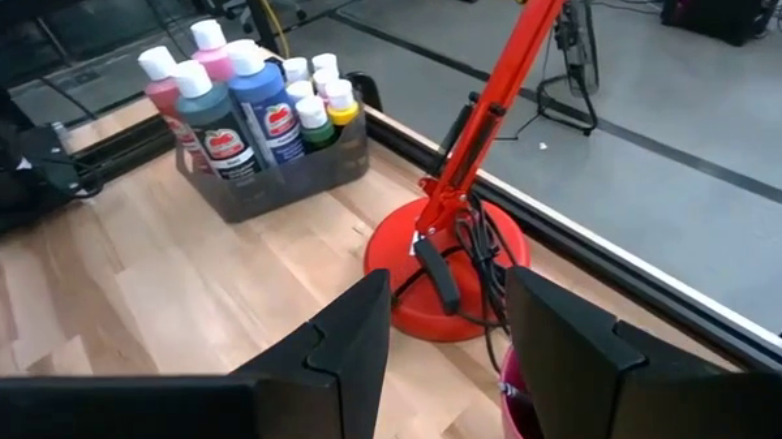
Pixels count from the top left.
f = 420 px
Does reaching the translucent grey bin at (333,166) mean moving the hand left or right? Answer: Confirmed: left.
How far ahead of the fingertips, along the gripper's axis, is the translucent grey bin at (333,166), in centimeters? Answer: 35.3 centimeters or so.
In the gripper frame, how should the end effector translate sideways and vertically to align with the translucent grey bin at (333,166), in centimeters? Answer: You'd move 10.1 centimeters left and 6.2 centimeters down.
